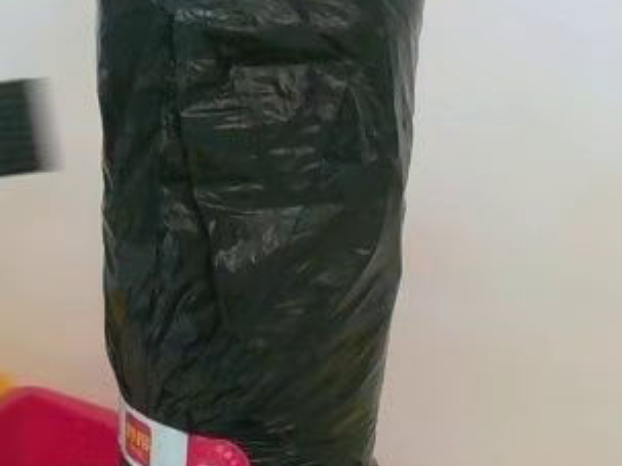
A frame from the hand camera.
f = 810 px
pixel (x=154, y=113) camera range: 4.2 inches
pixel (x=600, y=40) camera range: 14.5 inches
pixel (x=356, y=354) camera range: 4.7 inches
pixel (x=76, y=343) camera range: 19.6 inches
pixel (x=600, y=247) camera range: 15.0 inches
